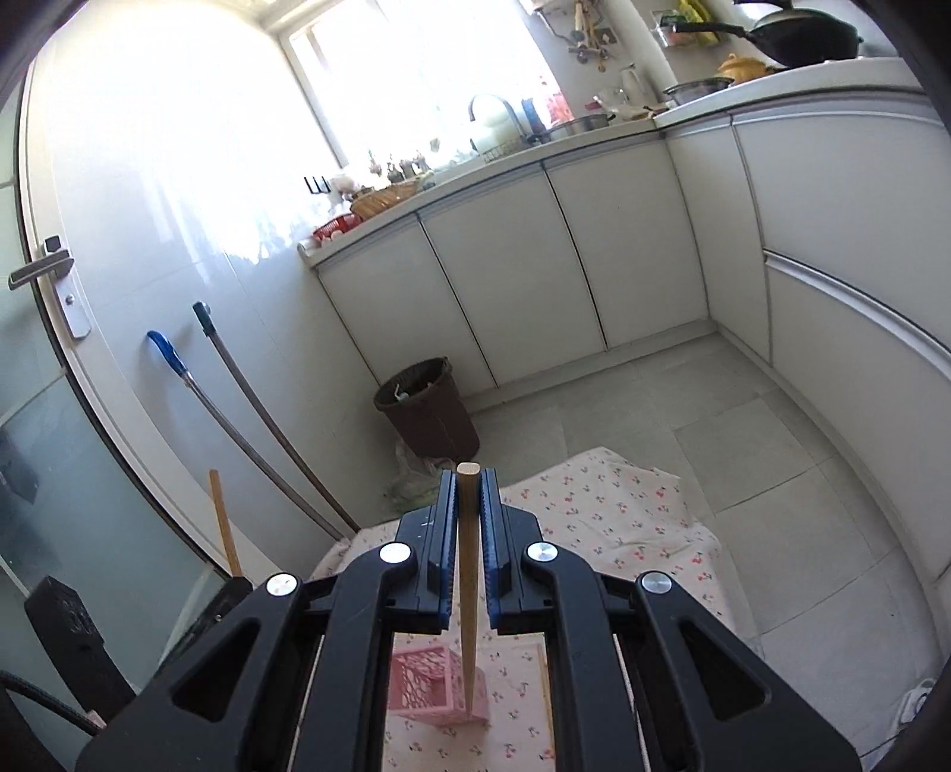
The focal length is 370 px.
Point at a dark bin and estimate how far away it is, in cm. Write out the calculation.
Location: (434, 421)
Endpoints: (396, 429), (462, 404)
Span in pixels = sqrt((462 - 396)^2 + (429 - 404)^2) = 71 px
Real span ≈ 21.1 cm
Distance from the camera = focal length * real span / span in pixels = 370 * 21.1 / 71 = 110.0 cm
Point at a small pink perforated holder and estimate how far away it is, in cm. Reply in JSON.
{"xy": [427, 674], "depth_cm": 32.8}
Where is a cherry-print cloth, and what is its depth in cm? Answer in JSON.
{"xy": [622, 515], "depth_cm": 43.7}
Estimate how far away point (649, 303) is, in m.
1.07
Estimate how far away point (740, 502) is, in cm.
59.2
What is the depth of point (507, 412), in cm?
129.3
